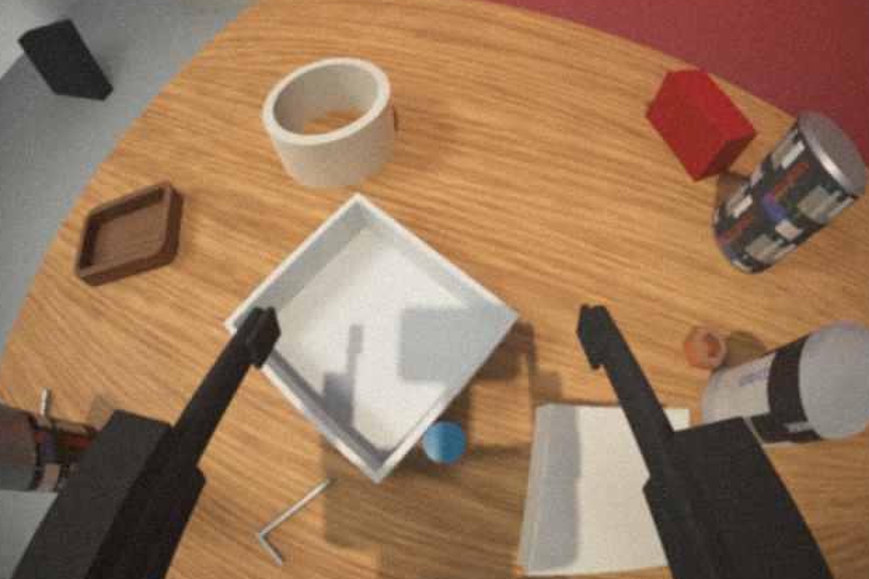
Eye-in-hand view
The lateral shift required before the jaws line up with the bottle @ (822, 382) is 17 cm to the right.
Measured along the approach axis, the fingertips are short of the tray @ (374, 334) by 9 cm.
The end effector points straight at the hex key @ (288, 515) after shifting 8 cm to the left and 14 cm down.
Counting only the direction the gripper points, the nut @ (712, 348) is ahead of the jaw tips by 8 cm.
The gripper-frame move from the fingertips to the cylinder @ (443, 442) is 0 cm to the right, 9 cm down and 3 cm forward.
